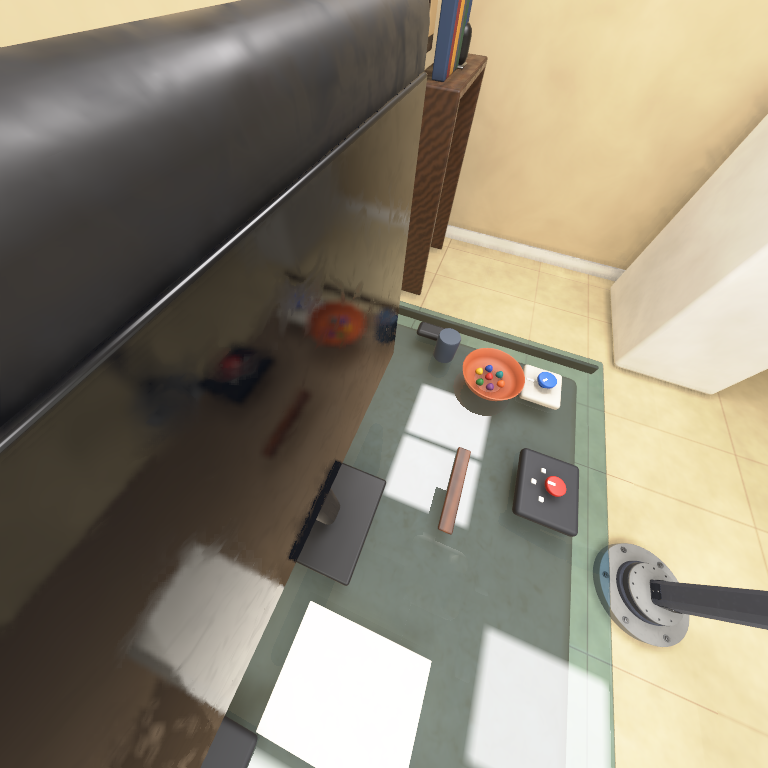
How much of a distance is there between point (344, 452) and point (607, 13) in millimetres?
2470

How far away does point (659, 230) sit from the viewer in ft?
6.57

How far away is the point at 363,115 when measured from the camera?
0.631 feet

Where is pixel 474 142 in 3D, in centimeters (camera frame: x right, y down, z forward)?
(63.7, -169.9, 198.6)

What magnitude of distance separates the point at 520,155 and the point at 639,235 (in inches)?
41.58

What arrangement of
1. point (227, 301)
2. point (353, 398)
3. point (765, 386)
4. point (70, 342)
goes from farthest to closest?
1. point (765, 386)
2. point (353, 398)
3. point (227, 301)
4. point (70, 342)

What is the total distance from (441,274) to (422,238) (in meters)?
0.57

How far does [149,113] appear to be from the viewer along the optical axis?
0.280 ft

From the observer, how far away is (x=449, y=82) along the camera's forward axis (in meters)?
1.25

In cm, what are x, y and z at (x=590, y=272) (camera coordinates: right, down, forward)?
(173.4, -93.6, 237.0)

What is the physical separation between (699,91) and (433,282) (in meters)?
1.65

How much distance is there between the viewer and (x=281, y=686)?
533 mm

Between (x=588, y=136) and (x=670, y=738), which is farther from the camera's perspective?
(x=588, y=136)

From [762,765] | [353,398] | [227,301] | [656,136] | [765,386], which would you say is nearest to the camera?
[227,301]

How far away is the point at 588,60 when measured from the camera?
153.8 centimetres

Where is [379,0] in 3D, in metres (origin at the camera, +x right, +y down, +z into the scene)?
(-0.003, -0.246, 0.181)

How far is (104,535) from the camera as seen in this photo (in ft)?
0.35

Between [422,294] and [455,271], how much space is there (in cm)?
41.2

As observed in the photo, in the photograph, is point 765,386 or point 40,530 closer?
point 40,530

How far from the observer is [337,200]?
18.2cm

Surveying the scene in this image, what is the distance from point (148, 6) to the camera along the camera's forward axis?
2.176 feet

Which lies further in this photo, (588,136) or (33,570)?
(588,136)

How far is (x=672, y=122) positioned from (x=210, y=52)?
2647 millimetres
